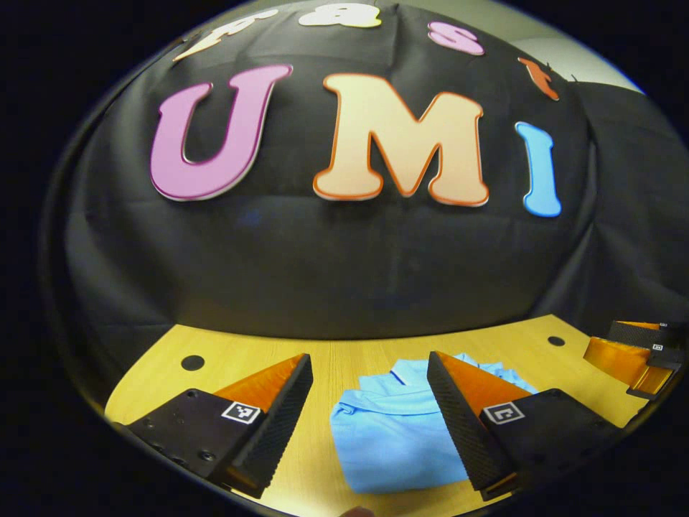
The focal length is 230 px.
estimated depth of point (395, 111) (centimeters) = 32.5
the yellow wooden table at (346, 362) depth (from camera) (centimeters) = 38.0
